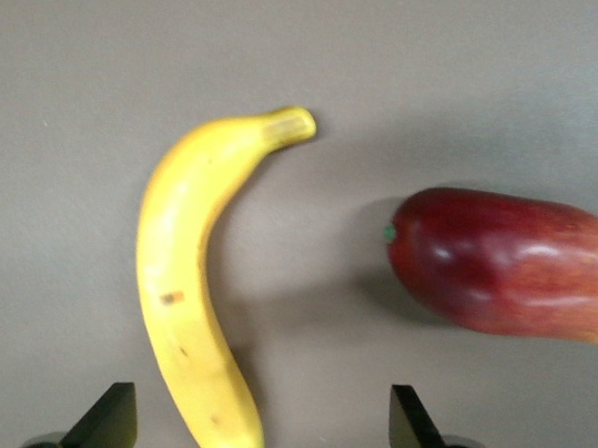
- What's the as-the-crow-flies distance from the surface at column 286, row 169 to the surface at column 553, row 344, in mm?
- 175 mm
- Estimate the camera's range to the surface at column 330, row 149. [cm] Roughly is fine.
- 23 cm
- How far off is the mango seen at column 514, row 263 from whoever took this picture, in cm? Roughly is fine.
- 18 cm
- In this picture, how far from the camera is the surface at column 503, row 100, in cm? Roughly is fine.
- 23 cm
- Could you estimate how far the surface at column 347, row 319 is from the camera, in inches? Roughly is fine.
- 9 in
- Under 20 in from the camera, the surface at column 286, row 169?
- yes
